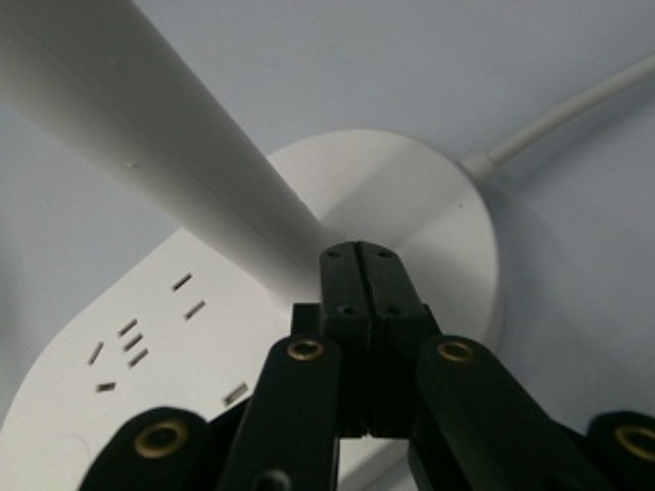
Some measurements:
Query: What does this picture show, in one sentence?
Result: A closed black gripper is held over a white device with a rounded base, socket-like slots, a thick slanted post and a white cable, all on a pale surface.
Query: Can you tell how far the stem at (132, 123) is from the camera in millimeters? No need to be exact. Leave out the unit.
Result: 62
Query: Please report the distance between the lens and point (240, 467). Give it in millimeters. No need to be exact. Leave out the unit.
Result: 47
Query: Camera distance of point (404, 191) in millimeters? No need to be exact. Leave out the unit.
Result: 131
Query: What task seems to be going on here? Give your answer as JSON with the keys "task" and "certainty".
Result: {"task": "positioning a closed gripper close to a white device, perhaps to touch or operate it", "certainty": "low"}
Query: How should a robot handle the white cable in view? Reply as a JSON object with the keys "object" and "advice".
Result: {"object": "white cable", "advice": "Grip it gently and avoid pulling or sharply bending it where it joins the base."}
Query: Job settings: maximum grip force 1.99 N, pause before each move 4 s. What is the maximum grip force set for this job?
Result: 1.99 N
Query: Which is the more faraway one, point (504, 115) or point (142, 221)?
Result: point (142, 221)
